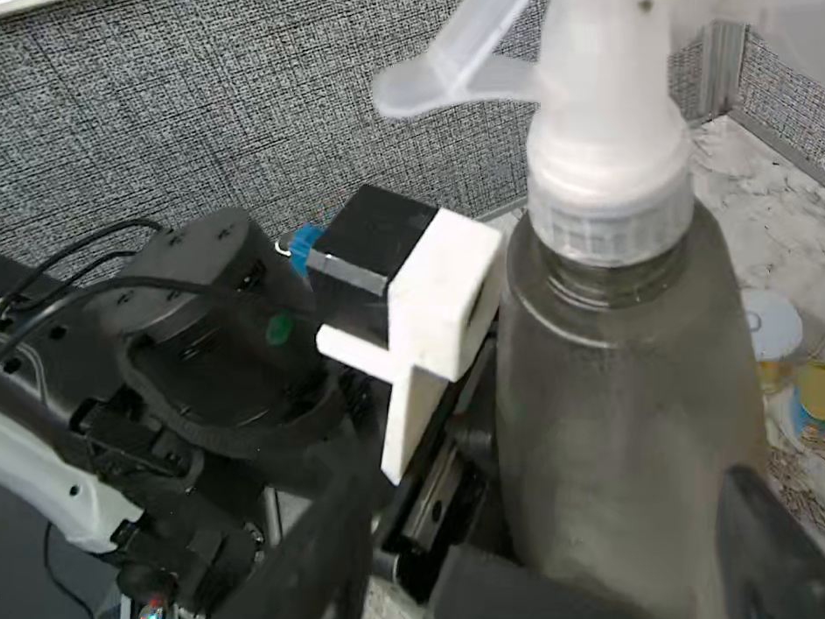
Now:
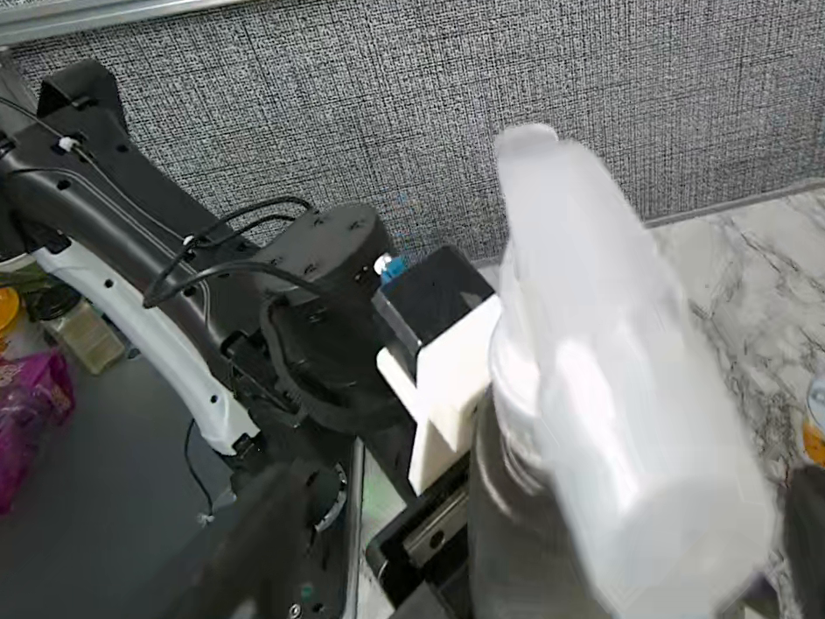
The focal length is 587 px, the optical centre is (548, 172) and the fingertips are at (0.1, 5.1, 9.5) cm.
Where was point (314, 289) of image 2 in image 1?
[202, 298]
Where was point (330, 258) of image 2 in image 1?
[201, 274]
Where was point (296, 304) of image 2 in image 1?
[163, 340]
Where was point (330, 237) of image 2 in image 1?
[196, 252]
